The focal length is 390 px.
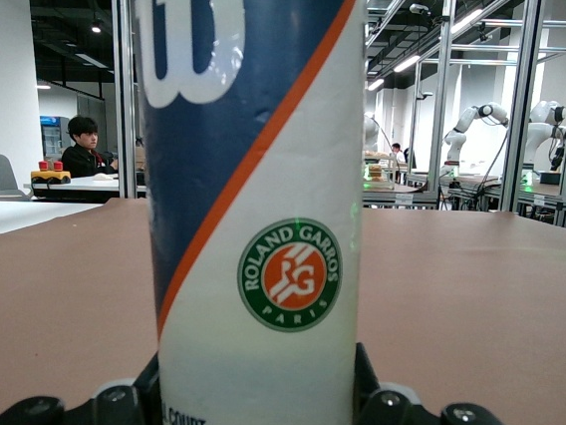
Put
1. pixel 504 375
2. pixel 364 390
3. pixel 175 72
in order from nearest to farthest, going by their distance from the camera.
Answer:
pixel 175 72
pixel 364 390
pixel 504 375

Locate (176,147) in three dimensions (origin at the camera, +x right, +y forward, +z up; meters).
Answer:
(-0.026, 0.096, 0.016)

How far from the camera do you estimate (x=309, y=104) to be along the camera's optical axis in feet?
0.30

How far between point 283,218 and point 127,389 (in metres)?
0.07

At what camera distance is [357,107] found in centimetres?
10.1

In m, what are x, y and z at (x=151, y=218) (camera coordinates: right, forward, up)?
(-0.036, 0.108, -0.002)

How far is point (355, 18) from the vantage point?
0.10 meters

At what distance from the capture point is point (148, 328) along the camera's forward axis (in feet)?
1.10

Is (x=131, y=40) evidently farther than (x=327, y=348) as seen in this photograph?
Yes

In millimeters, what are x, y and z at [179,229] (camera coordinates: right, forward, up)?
(-26, 99, -5)

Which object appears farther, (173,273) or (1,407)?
(1,407)

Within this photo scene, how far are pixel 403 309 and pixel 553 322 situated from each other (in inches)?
5.67

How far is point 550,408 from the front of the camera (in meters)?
0.24

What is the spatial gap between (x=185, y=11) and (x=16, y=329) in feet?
1.14

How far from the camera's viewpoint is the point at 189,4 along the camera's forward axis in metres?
0.09

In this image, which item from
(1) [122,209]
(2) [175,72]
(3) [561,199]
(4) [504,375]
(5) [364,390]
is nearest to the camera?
(2) [175,72]

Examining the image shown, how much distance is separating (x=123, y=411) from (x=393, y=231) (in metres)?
0.77

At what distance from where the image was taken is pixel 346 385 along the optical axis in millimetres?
113

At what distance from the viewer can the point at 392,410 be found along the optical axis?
0.10 metres

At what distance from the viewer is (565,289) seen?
18.55 inches

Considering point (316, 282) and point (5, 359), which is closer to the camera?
point (316, 282)

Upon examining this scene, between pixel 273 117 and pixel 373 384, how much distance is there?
3.50 inches

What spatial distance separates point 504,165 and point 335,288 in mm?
1265
